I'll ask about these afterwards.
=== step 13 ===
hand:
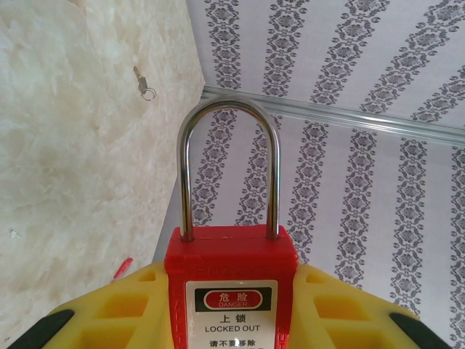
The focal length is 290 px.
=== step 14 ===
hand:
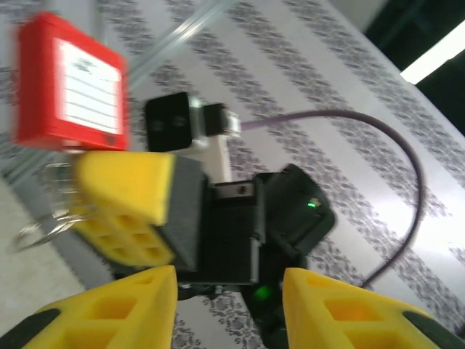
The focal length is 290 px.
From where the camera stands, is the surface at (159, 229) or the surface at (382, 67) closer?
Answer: The surface at (159, 229)
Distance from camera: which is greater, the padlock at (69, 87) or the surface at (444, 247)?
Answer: The surface at (444, 247)
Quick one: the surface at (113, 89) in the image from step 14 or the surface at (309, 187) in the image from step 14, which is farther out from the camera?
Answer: The surface at (309, 187) in the image from step 14
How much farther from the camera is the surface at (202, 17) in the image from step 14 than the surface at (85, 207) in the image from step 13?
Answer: 38.1cm
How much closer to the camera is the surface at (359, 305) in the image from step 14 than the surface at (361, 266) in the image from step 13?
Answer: 63.8cm
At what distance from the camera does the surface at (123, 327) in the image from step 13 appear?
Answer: 5.9cm
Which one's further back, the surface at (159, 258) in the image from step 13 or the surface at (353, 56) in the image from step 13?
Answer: The surface at (159, 258) in the image from step 13
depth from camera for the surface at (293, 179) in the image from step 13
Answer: 78.6cm
